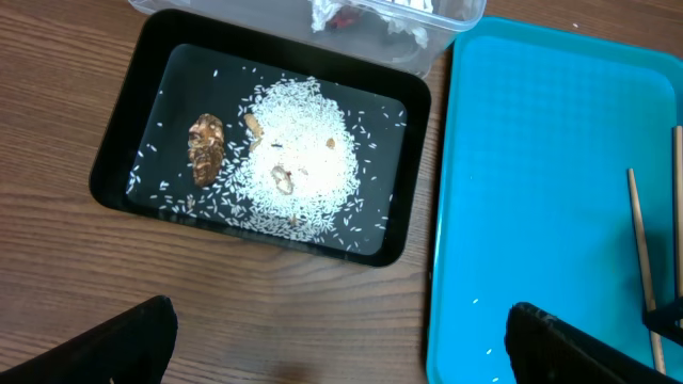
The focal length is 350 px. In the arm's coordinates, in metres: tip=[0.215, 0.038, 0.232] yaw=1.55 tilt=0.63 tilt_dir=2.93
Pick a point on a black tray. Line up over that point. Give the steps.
Black tray: at (259, 51)
Where the gripper would land: (306, 269)
Offset right in the image: about -0.052 m
Offset up in the image: about 0.209 m
Image right, in the arm's axes = (cos(yaw), sin(yaw)) = (cos(1.55), sin(1.55)) = (0.021, 1.000)
Image up, in the arm's axes = (-sin(yaw), cos(yaw)) = (-1.000, 0.021)
Move = offset right * image right + offset up * image up = -0.052 * (0.021, 1.000) + 0.209 * (-1.000, 0.021) = (-0.210, -0.048) m
Goal = tip + move = (0.215, 0.038) + (-0.210, -0.048) = (0.005, -0.010) m
Length of the move = sqrt((-0.210)^2 + (-0.048)^2) = 0.215 m
Lined up before moving (within 0.02 m)? 0.215 >= 0.02, so no
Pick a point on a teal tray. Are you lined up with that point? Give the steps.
Teal tray: at (566, 106)
Where the gripper would land: (306, 269)
Offset right in the image: about 0.290 m
Offset up in the image: about 0.184 m
Image right, in the arm's axes = (cos(yaw), sin(yaw)) = (cos(1.55), sin(1.55)) = (0.021, 1.000)
Image up, in the arm's axes = (-sin(yaw), cos(yaw)) = (-1.000, 0.021)
Move = offset right * image right + offset up * image up = 0.290 * (0.021, 1.000) + 0.184 * (-1.000, 0.021) = (-0.178, 0.294) m
Goal = tip + move = (0.215, 0.038) + (-0.178, 0.294) = (0.037, 0.332) m
Length of the move = sqrt((-0.178)^2 + 0.294^2) = 0.344 m
Lined up (within 0.02 m)? 0.344 >= 0.02, so no
